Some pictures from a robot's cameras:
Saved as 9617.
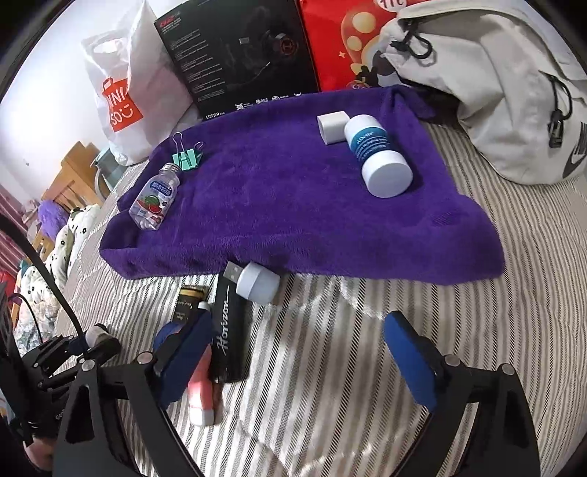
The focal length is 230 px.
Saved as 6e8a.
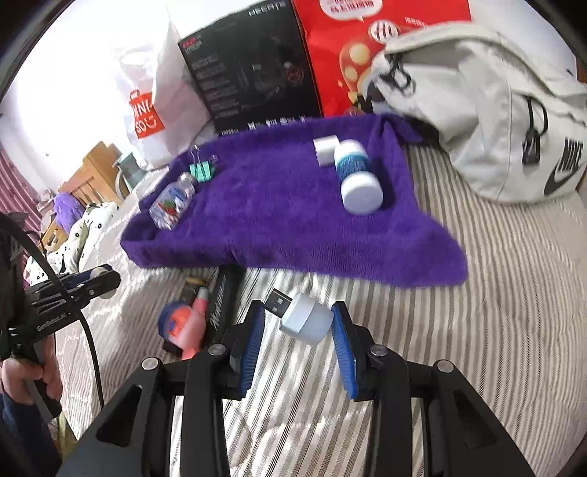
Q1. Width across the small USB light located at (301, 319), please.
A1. About 2.2 centimeters.

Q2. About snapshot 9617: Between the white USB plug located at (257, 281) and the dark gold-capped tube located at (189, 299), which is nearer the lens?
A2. The white USB plug, by the look of it.

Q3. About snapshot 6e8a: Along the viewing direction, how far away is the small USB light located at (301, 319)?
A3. Roughly 10.6 centimeters from the viewpoint.

